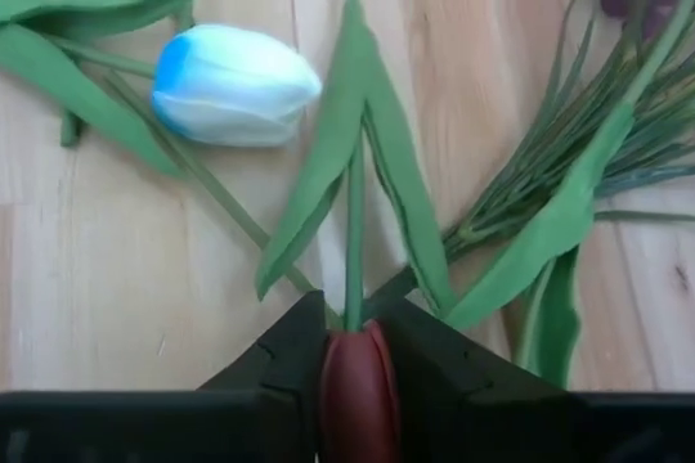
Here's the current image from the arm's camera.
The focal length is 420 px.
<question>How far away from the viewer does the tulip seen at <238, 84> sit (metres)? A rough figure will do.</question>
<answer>0.12 metres.</answer>
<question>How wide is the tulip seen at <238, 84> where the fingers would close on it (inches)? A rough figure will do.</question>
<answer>2 inches.</answer>
